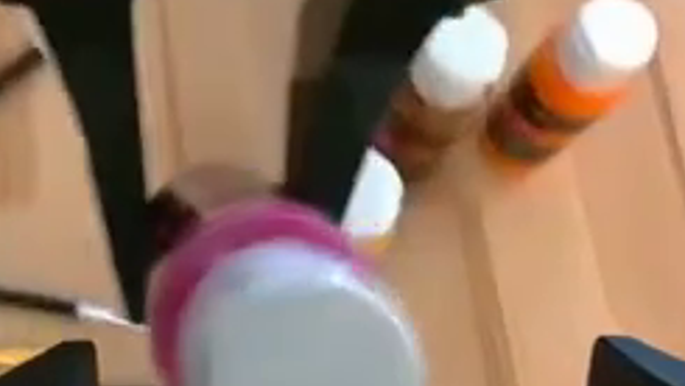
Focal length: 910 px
Is the claim 'the small orange-banded bottle at pixel (585, 65) is not on the left side of the photo' correct?
Options: yes | no

yes

To push the small orange-banded bottle at pixel (585, 65) off the farther of the photo's left and right edges, which side of it do I poke, right or left?
Options: right | left

right

